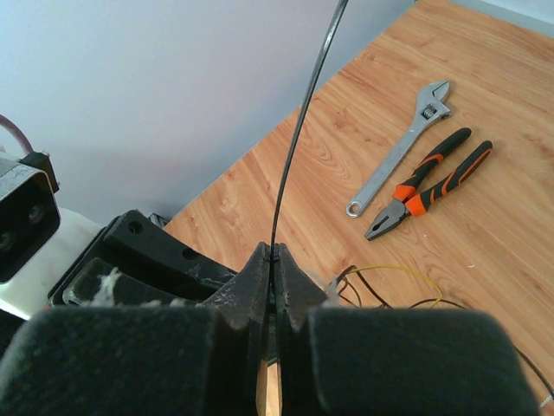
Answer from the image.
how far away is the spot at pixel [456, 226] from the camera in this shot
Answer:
From the viewpoint of this photo, the spot at pixel [456, 226] is 16.6 in away.
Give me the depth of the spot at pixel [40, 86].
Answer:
The z-distance from the camera to the spot at pixel [40, 86] is 19.6 in.
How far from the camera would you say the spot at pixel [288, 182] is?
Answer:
Along the camera's viewing axis, the spot at pixel [288, 182] is 23.5 in out.
